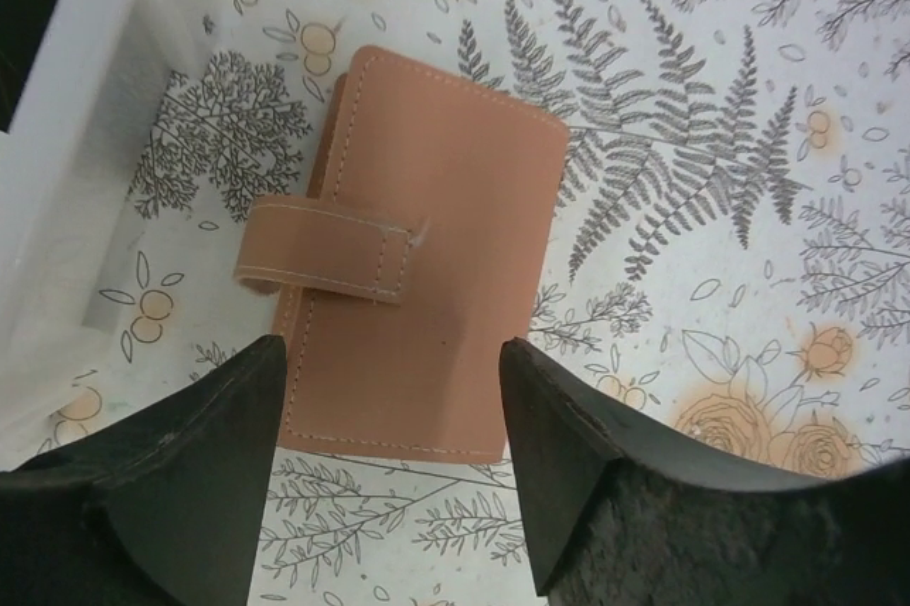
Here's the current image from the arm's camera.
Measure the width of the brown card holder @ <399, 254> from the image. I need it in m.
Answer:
0.084 m
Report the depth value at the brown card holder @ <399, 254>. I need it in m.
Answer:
It's 0.159 m away.
